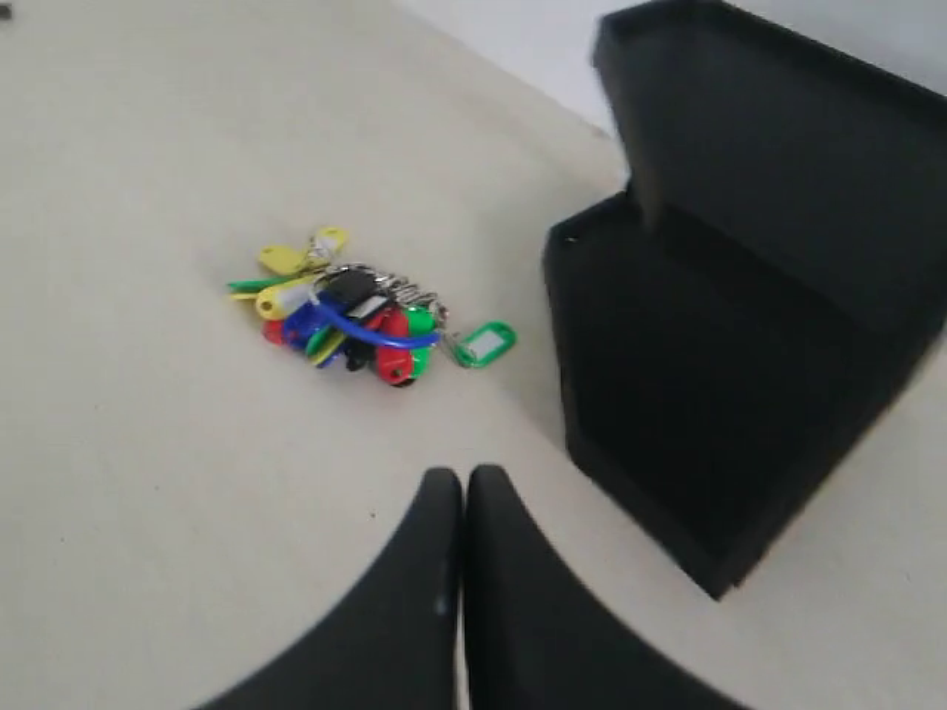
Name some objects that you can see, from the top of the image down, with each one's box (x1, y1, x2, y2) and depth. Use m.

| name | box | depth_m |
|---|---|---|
| black open box | [545, 0, 947, 598] | 0.284 |
| bunch of colorful keys | [228, 228, 516, 388] | 0.433 |
| green key tag | [226, 275, 294, 294] | 0.470 |
| green key tag | [405, 308, 437, 379] | 0.450 |
| green key tag | [453, 321, 516, 368] | 0.477 |

